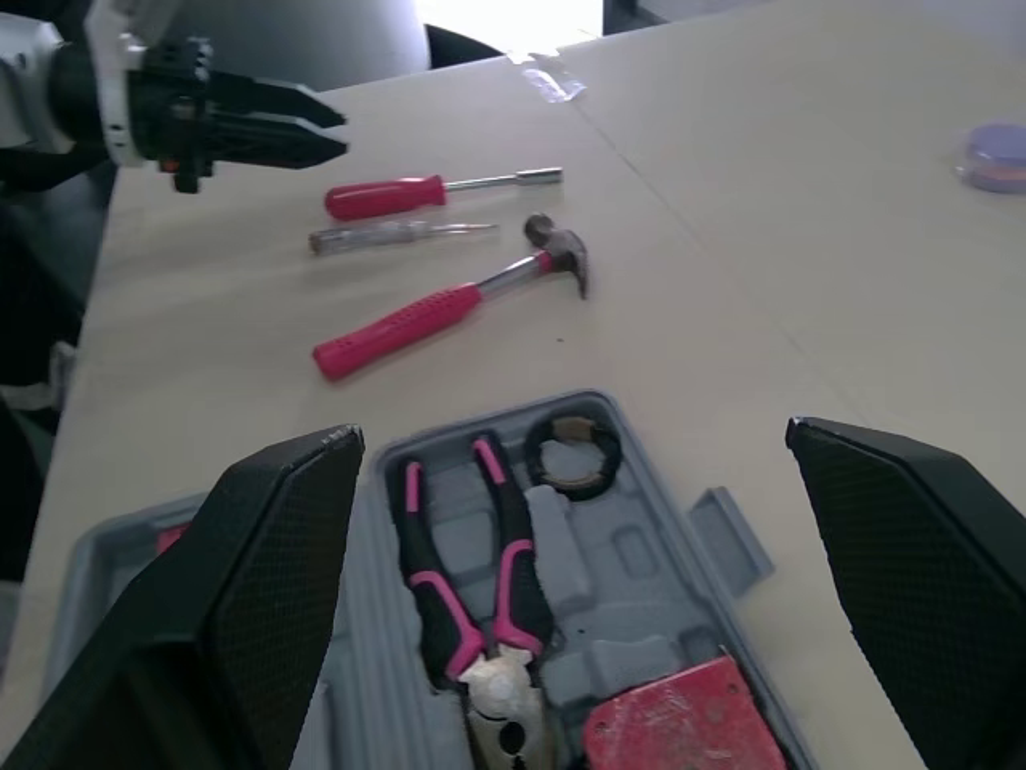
**teleop here, will the black tape roll fit between the pads at 9 centimeters open?**
yes

**Depth reading at the tool case?**
~25.5 centimeters

**Given the pink-handled screwdriver located at (372,199) and the black tape roll, return the one farther from the camera.**
the pink-handled screwdriver

